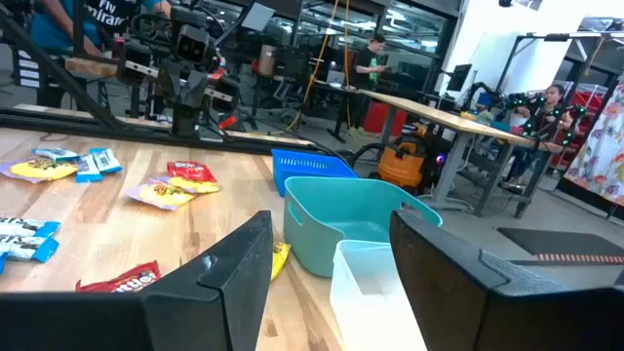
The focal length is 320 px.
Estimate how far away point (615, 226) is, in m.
3.693
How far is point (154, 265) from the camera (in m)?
0.328
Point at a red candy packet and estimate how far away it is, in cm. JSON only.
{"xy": [189, 170], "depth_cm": 56.2}
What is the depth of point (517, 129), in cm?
299.3
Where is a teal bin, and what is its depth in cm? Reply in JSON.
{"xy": [338, 209], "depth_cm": 50.8}
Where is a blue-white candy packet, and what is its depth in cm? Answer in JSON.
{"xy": [107, 164], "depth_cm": 51.3}
